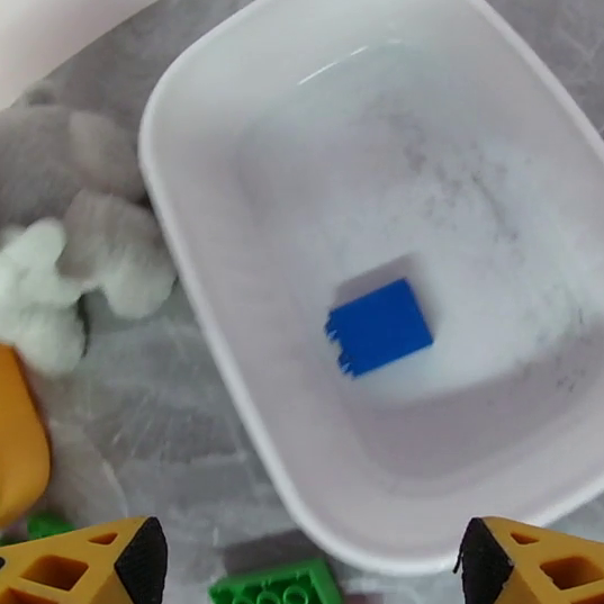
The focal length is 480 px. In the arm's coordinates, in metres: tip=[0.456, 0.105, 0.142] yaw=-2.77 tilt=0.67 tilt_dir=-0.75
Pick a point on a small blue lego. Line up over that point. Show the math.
Small blue lego: pixel (379, 328)
Going straight down, the gripper lands at: (403, 445)
Error right in the image ≈ -0.009 m
Error up in the image ≈ 0.053 m
Image right, in the arm's axes = (cos(yaw), sin(yaw)) = (cos(-2.77), sin(-2.77)) = (-0.932, -0.363)
Image up, in the arm's axes = (-sin(yaw), cos(yaw)) = (0.363, -0.932)
Move = error right * image right + error up * image up = -0.009 * (-0.932, -0.363) + 0.053 * (0.363, -0.932) = (0.028, -0.046) m
Goal = tip + move = (0.456, 0.105) + (0.028, -0.046) = (0.484, 0.059) m
Length of the move = sqrt(0.028^2 + (-0.046)^2) = 0.054 m
Already lined up (within 0.02 m)? 0.054 >= 0.02, so no
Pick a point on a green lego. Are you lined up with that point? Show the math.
Green lego: pixel (291, 596)
Going straight down, the gripper lands at: (403, 445)
Error right in the image ≈ -0.051 m
Error up in the image ≈ -0.080 m
Image right, in the arm's axes = (cos(yaw), sin(yaw)) = (cos(-2.77), sin(-2.77)) = (-0.932, -0.363)
Image up, in the arm's axes = (-sin(yaw), cos(yaw)) = (0.363, -0.932)
Move = error right * image right + error up * image up = -0.051 * (-0.932, -0.363) + (-0.080) * (0.363, -0.932) = (0.018, 0.093) m
Goal = tip + move = (0.456, 0.105) + (0.018, 0.093) = (0.474, 0.198) m
Length of the move = sqrt(0.018^2 + 0.093^2) = 0.095 m
Lined up (within 0.02 m)? 0.095 >= 0.02, so no
